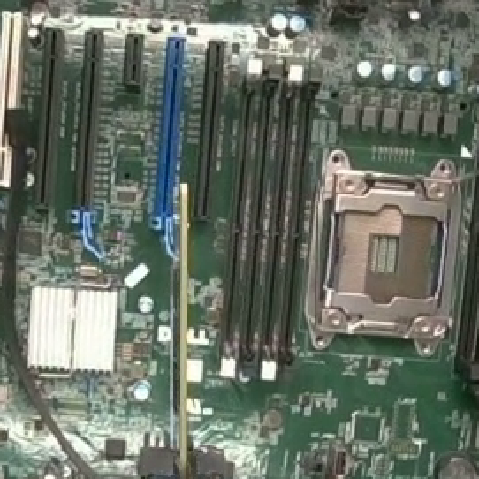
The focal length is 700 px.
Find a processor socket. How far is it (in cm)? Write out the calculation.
Pixel: (386, 227)
Edge pixels: (376, 334), (388, 173)
Size in the image = √((388 − 376)² + (334 − 173)²) = 161 px
Physical size ≈ 8.3 cm
Depth = focal length × physical size ÷ size in the image = 700 × 8.3 ÷ 161 = 36.1 cm
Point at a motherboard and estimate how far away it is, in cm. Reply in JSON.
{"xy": [361, 119], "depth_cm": 35.4}
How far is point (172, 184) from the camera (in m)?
0.355
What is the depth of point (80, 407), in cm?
36.8
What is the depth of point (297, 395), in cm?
36.8
